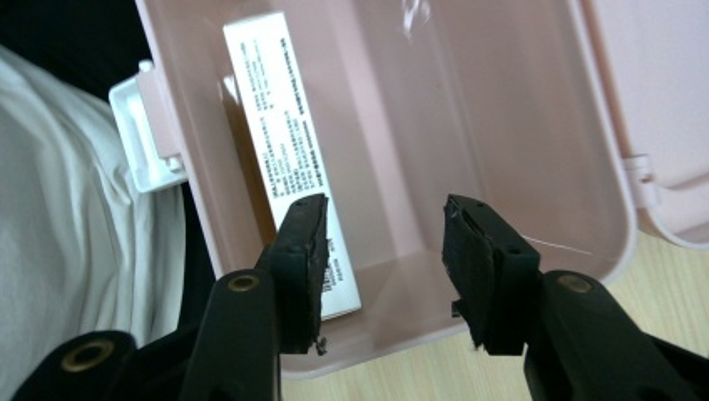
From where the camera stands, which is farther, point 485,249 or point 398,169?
point 398,169

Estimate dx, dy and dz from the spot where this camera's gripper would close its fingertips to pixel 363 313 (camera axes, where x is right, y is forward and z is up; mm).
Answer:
(-4, 58, -44)

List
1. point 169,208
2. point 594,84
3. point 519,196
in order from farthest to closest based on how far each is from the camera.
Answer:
point 169,208, point 519,196, point 594,84

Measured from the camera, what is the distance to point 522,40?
170 mm

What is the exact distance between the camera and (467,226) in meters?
0.086

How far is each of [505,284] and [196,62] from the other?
0.532 ft

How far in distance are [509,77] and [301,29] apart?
0.481ft

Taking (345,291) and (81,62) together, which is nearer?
(345,291)

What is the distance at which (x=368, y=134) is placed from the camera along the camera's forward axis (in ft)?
0.858

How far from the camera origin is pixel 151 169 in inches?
6.07

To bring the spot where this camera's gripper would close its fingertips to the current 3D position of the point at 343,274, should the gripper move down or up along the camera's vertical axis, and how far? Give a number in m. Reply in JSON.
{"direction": "down", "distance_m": 0.026}

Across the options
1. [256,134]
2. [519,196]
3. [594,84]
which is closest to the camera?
[594,84]

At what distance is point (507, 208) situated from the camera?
229 millimetres

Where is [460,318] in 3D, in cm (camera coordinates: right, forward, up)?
(4.2, 14.0, -4.5)

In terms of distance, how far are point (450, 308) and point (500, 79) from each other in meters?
0.128

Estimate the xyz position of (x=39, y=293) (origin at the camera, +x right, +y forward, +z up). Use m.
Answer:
(-0.200, 0.229, -0.059)

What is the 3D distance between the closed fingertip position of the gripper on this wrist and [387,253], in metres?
0.153

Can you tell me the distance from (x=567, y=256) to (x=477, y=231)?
0.099 m

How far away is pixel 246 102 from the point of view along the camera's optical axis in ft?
0.545

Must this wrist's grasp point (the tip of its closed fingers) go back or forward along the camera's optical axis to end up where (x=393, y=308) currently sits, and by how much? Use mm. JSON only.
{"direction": "forward", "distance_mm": 54}

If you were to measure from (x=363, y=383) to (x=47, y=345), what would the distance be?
0.695 feet

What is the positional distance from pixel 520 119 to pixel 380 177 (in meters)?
0.104

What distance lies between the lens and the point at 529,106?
178mm

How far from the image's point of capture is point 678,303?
274 mm

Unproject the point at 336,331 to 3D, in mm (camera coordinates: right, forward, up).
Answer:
(-7, 159, -57)

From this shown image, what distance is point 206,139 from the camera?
153mm

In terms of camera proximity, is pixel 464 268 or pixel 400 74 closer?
pixel 464 268
